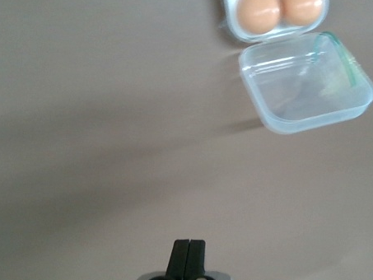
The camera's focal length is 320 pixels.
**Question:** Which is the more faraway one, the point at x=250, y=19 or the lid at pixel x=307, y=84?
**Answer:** the lid at pixel x=307, y=84

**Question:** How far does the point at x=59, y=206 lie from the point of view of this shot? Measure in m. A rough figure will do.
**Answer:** 0.38m

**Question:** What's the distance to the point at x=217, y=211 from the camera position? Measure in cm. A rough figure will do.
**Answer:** 41cm

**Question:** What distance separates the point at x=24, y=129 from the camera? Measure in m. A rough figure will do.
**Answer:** 0.34m

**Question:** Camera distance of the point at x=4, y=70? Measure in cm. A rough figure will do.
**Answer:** 32cm

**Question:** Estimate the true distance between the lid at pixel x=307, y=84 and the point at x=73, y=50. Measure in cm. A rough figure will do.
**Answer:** 26cm

